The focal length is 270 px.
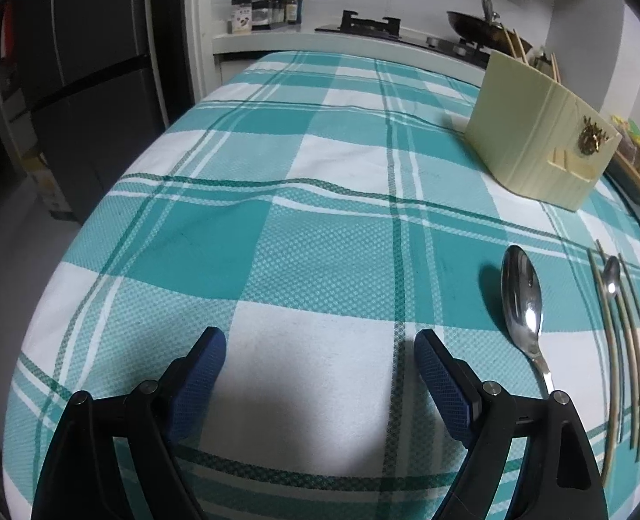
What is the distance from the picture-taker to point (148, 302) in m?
0.121

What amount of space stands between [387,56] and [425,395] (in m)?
0.664

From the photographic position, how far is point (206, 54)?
0.481 m

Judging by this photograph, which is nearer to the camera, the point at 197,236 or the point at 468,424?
the point at 468,424

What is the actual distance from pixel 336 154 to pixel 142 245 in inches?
6.46

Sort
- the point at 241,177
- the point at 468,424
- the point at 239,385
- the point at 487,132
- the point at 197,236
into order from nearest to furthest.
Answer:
the point at 468,424
the point at 239,385
the point at 197,236
the point at 241,177
the point at 487,132

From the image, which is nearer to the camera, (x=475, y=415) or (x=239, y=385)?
(x=475, y=415)

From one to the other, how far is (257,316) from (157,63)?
2.407 ft

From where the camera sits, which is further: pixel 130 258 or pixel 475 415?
pixel 130 258

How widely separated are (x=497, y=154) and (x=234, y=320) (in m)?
0.272

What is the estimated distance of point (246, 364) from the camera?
0.109 meters

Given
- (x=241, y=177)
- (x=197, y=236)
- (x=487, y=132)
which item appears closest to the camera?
(x=197, y=236)

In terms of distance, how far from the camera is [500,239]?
17.0 centimetres

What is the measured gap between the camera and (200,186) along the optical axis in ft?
0.592

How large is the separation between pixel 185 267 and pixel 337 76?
410mm

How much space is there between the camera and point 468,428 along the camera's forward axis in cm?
6.1

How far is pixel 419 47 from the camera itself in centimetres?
50.4

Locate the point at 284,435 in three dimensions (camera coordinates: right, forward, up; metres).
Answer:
(-0.014, 0.092, -0.071)

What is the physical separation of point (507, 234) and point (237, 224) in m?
0.197

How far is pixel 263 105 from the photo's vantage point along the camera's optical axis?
279 mm

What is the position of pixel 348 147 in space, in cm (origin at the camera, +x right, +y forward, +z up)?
(2.6, 22.4, 9.9)

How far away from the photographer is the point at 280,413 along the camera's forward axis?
9.8 cm

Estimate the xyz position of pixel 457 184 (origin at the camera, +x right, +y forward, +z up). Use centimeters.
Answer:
(11.9, 20.6, 6.5)
